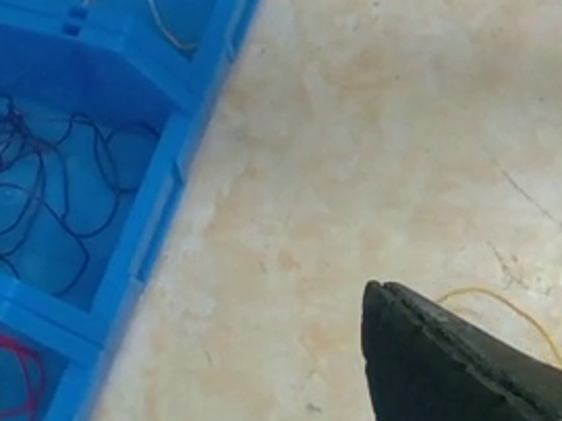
Relative to the camera, pixel (515, 204) sits at a depth of 21.2in.
Looking at pixel (546, 417) and pixel (108, 289), the one further back is pixel (108, 289).
From where the picture was taken, pixel (258, 395) is about 20.1in away.
Pixel (144, 212) and pixel (146, 216) sit about 0.1in from each other.
Of pixel (146, 216) and pixel (478, 30), the shallower in depth is pixel (146, 216).
The camera is separated from pixel (144, 212) by 19.4in.
From pixel (546, 417) to pixel (478, 30) it is 20.0in.
